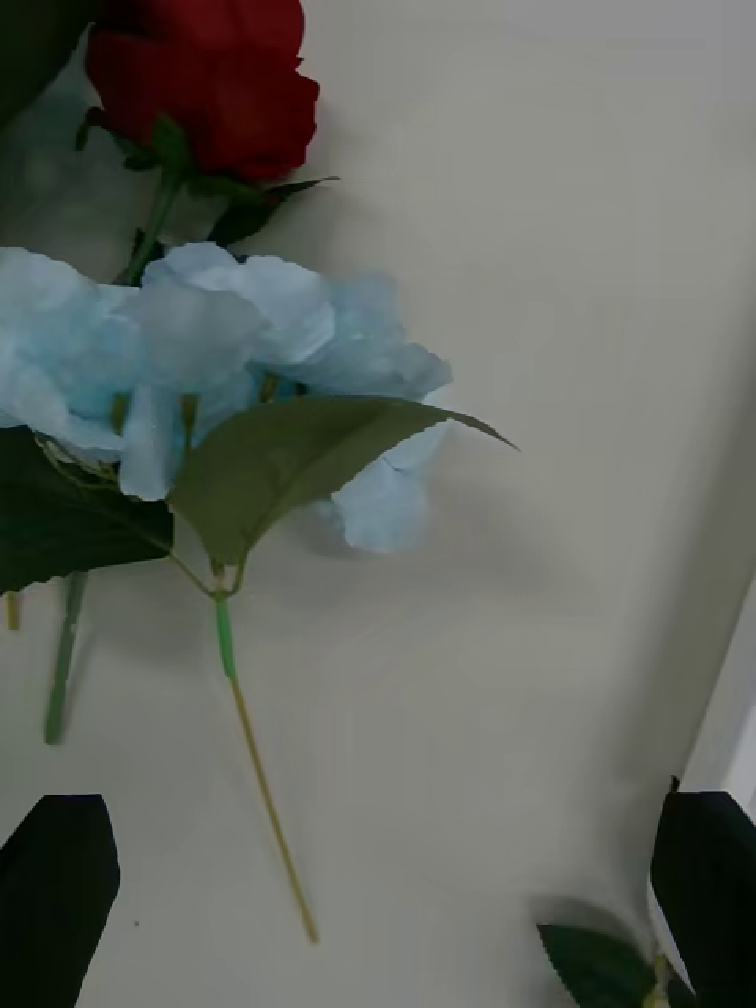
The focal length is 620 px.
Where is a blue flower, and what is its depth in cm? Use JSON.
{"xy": [63, 355], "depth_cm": 15.6}
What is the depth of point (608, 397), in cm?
25.4
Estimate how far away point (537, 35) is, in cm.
24.6
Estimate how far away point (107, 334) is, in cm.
15.1
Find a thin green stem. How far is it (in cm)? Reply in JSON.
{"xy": [290, 862], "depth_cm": 27.6}
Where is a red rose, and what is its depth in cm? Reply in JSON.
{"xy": [237, 88], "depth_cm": 20.4}
